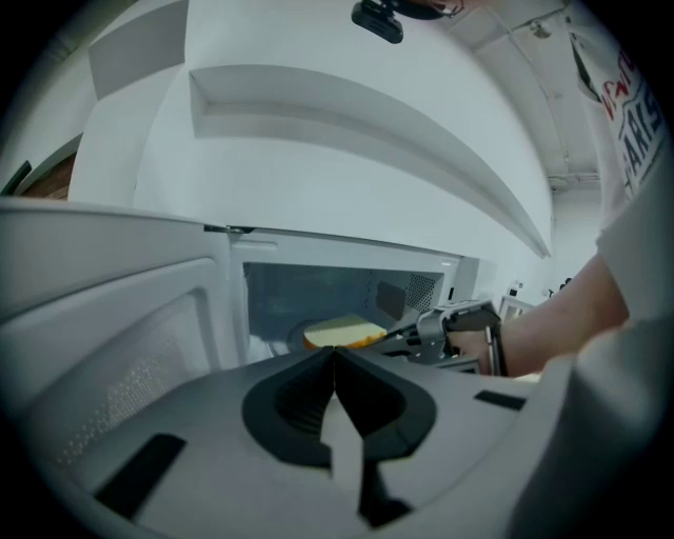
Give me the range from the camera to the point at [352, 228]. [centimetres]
51.6

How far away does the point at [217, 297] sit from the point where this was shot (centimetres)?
10.7

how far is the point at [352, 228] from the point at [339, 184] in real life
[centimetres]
15.1

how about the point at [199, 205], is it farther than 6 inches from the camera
Yes

